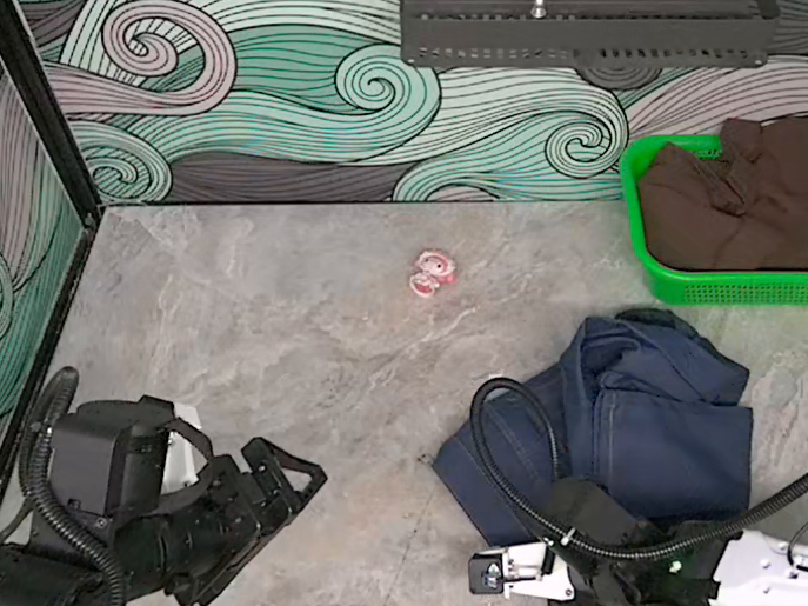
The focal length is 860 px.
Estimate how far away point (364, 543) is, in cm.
91.9
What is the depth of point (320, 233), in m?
1.223
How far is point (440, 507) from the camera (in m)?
0.948
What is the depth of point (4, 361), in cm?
106.6
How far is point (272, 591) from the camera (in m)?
0.883
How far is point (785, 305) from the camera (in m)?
1.119
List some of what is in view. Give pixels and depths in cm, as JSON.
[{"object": "small pink white toy", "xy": [433, 270], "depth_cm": 113.3}, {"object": "brown folded trousers", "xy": [770, 198], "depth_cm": 116.1}]
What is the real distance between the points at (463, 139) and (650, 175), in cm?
26.6
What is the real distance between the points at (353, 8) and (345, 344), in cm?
41.6
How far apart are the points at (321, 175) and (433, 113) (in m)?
0.195
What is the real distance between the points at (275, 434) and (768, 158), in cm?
74.1
